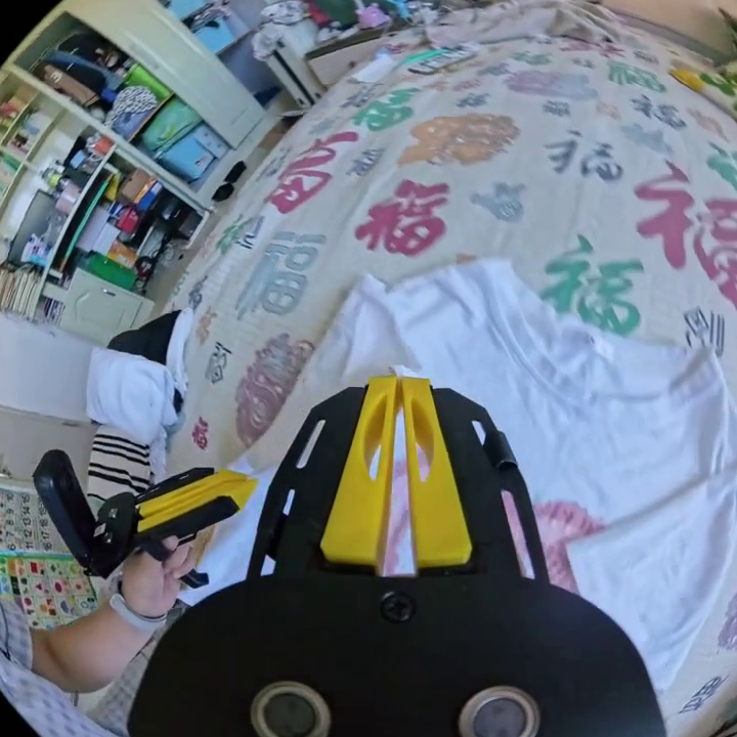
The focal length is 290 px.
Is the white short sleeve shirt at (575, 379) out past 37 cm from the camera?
No
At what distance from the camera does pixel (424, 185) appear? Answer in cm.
37.2 cm
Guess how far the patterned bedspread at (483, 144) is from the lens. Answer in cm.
34.9 cm
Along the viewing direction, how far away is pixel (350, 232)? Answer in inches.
16.0 in
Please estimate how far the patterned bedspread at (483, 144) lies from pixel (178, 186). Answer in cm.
209.9 cm
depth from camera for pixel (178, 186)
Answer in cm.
152.3 cm
